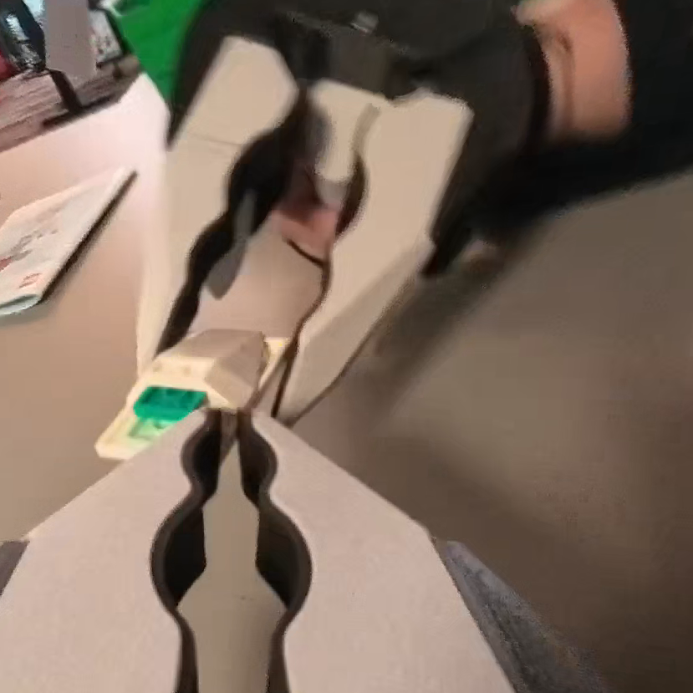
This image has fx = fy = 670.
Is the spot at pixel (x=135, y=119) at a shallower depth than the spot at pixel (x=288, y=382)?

no

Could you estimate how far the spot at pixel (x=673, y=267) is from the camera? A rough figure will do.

roughly 26 cm

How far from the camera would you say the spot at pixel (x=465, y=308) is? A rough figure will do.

roughly 28 cm

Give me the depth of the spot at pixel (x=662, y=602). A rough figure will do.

roughly 16 cm

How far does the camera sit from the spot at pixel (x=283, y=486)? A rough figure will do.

roughly 11 cm

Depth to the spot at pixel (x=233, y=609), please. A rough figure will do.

roughly 19 cm

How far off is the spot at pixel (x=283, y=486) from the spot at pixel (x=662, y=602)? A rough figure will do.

roughly 11 cm

